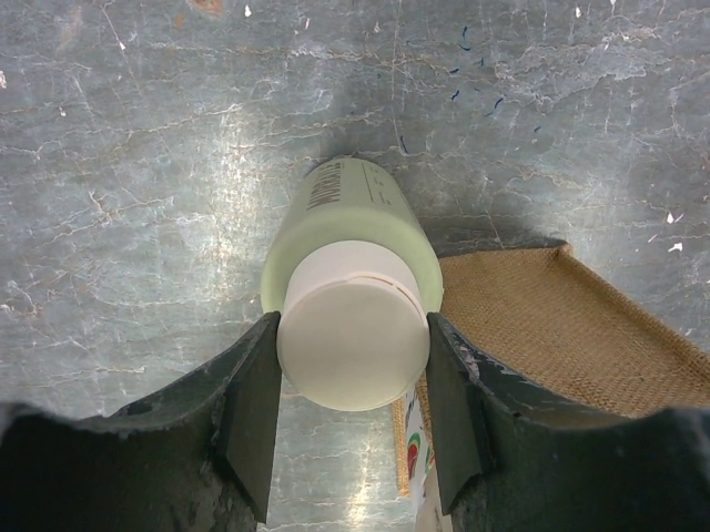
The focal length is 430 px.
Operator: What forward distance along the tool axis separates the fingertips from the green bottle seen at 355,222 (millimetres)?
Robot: 30 mm
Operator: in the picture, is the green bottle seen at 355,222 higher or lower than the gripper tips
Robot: higher
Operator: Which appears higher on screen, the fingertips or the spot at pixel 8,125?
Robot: the spot at pixel 8,125
